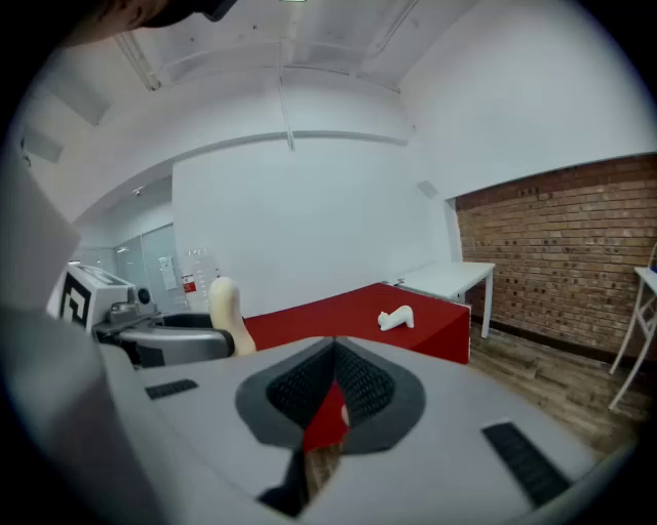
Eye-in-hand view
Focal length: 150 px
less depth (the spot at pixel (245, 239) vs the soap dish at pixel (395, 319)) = The soap dish at pixel (395, 319)
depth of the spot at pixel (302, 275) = 1186 millimetres
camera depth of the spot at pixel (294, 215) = 1153 millimetres
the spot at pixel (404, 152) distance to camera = 1463 millimetres
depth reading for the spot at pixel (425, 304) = 790 millimetres
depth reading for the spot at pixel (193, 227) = 928 millimetres
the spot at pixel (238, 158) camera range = 1003 millimetres
